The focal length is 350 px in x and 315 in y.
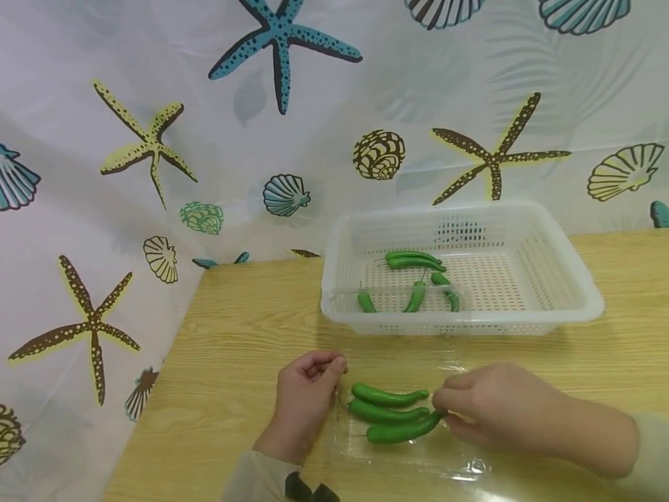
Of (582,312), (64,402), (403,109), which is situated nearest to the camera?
(64,402)

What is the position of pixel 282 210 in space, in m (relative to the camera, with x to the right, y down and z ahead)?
(-0.098, -0.084, 0.639)

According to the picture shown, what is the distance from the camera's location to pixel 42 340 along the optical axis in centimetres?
37.2

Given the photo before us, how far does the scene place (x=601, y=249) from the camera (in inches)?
25.12

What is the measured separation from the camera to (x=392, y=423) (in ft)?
1.49

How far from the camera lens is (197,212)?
0.65 m

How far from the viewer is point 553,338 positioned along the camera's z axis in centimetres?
52.8

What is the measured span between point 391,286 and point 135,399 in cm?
46.4

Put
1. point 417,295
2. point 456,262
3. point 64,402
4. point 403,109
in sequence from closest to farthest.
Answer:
1. point 64,402
2. point 403,109
3. point 417,295
4. point 456,262

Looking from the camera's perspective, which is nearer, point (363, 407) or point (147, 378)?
point (363, 407)

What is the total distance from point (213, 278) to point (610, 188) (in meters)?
0.74

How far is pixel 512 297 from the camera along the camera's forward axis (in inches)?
23.00

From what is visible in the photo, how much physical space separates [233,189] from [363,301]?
1.036ft

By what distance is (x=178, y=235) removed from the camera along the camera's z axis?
2.114ft

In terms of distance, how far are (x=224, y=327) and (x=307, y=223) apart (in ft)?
0.87

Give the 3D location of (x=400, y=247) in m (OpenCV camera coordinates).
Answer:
(0.124, -0.007, 0.688)

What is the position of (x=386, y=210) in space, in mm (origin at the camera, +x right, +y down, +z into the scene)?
(93, -83, 651)

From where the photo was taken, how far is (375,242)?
681 millimetres

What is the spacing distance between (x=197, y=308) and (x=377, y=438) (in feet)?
1.43

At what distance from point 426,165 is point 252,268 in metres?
0.42

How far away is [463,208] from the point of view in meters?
0.64

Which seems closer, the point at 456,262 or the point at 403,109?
the point at 403,109

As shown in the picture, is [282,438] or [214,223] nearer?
[282,438]
